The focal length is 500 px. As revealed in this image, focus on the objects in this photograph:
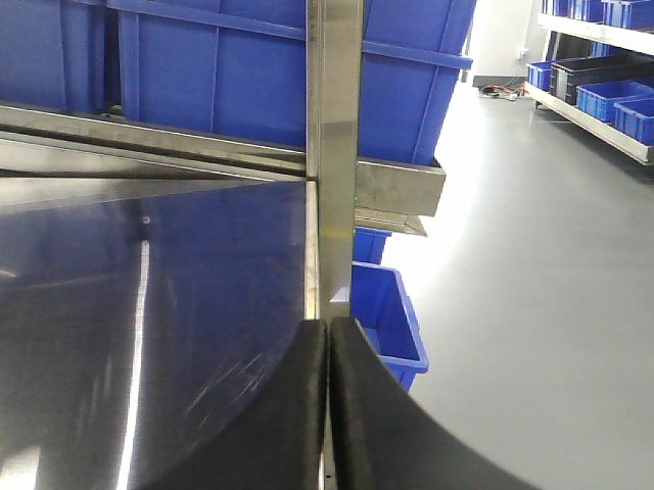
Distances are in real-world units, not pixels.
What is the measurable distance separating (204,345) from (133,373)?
0.048 m

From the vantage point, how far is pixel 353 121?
0.618 metres

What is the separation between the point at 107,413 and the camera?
29.5 cm

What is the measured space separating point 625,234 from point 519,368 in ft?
3.810

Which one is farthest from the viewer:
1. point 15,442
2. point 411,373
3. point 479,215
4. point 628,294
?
point 479,215

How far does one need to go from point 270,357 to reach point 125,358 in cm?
9.5

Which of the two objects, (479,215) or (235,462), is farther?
(479,215)

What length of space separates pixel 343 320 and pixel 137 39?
26.22 inches

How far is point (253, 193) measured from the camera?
0.602 m

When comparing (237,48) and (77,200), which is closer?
(77,200)

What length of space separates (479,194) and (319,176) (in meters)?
2.149

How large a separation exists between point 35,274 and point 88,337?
114 mm

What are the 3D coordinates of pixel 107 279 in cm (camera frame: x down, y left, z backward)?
(4.1, 18.2, -42.2)

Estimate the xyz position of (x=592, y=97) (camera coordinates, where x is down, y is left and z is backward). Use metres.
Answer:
(-0.845, -1.680, -3.231)

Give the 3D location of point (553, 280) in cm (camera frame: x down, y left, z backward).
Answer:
(18.8, -84.9, -191.2)

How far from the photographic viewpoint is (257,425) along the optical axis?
7.4cm

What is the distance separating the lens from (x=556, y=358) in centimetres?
151.3

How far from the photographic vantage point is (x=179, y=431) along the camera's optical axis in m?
0.284

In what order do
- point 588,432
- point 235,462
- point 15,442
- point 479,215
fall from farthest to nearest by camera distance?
point 479,215 > point 588,432 > point 15,442 > point 235,462

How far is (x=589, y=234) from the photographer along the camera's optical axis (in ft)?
7.398

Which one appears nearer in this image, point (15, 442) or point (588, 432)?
point (15, 442)

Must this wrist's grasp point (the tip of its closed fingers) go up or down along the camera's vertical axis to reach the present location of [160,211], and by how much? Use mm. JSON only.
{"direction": "up", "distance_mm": 50}

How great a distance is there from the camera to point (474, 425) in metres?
1.284

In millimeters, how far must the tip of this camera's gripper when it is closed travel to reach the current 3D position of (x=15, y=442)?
241

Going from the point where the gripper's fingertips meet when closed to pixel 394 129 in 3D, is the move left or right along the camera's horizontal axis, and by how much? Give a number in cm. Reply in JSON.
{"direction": "right", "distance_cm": 9.8}

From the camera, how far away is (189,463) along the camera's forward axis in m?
0.064

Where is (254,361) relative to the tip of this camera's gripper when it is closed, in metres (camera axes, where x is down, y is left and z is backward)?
(0.058, 0.048, -0.216)
